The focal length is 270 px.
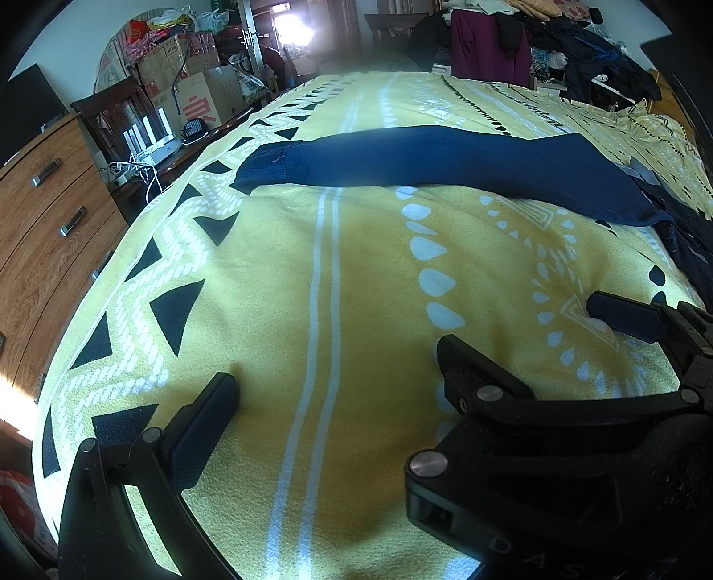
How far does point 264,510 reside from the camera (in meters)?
0.070

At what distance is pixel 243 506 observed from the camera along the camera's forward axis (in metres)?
0.070

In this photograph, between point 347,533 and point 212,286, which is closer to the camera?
point 347,533

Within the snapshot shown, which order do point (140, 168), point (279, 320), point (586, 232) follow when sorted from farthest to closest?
point (140, 168) → point (586, 232) → point (279, 320)

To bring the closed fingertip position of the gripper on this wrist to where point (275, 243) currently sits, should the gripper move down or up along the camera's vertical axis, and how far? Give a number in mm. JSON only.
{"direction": "up", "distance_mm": 67}

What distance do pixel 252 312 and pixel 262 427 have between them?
0.053 metres

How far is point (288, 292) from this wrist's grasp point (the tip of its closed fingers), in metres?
0.050

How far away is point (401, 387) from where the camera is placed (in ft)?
0.353

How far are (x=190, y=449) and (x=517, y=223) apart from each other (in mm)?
273

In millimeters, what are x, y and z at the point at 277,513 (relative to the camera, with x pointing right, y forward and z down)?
(-26, 69, 73)

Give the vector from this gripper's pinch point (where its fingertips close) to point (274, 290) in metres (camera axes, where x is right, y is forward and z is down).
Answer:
(-0.039, 0.001, -0.039)

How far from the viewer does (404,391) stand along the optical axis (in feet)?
0.351

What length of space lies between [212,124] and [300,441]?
8.125 feet

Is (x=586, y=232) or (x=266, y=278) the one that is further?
(x=586, y=232)

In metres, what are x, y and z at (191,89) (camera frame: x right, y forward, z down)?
(-1.301, 1.404, -1.669)

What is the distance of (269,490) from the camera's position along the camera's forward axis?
0.075 metres

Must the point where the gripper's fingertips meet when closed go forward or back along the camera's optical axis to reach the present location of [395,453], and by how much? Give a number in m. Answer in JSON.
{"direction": "back", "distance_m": 0.041}

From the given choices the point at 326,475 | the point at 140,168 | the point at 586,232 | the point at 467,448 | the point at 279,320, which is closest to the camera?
the point at 467,448

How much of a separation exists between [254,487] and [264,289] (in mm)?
91

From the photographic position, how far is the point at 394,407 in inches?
4.05

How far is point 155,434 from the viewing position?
61 millimetres

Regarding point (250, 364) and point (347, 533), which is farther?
point (250, 364)

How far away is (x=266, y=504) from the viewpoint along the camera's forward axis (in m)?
0.072

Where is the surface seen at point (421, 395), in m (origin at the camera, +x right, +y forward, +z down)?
(0.027, 0.106, 0.040)

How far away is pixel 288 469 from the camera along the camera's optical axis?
0.269 feet

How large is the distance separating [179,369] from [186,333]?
0.72 inches
